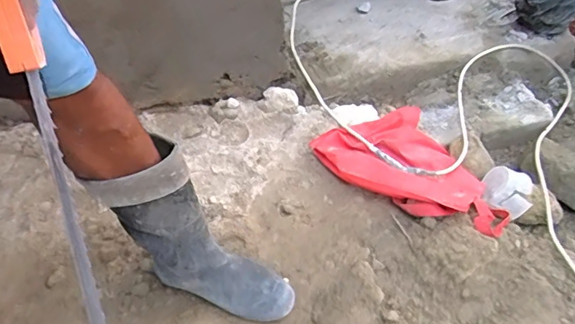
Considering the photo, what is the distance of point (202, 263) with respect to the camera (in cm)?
79.6

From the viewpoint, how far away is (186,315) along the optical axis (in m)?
0.823

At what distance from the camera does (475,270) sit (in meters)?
0.893

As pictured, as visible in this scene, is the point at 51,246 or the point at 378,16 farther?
the point at 378,16

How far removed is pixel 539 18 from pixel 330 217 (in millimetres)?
794

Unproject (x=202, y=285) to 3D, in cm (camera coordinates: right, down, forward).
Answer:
(-13.7, 20.1, 82.1)

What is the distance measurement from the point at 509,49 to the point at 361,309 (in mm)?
830

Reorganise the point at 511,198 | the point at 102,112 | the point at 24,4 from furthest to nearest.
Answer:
the point at 511,198 > the point at 102,112 > the point at 24,4

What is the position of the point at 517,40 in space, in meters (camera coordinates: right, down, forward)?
(0.612, -0.323, 1.289)

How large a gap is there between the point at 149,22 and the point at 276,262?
1.837ft

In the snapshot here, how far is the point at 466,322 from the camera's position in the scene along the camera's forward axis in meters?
0.844

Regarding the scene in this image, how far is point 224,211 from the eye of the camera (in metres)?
1.001

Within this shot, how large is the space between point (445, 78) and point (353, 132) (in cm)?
36.1

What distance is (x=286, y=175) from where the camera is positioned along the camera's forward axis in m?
1.085

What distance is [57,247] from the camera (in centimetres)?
95.6

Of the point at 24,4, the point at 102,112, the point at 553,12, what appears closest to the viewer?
the point at 24,4

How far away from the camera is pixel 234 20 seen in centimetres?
108.8

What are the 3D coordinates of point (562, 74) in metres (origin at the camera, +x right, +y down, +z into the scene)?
(0.743, -0.235, 1.300)

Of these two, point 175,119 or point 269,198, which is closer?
point 269,198

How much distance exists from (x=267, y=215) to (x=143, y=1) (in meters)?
0.500

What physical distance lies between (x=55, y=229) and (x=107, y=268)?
15.7 centimetres

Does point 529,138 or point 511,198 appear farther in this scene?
point 529,138

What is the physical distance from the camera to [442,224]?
3.092 feet
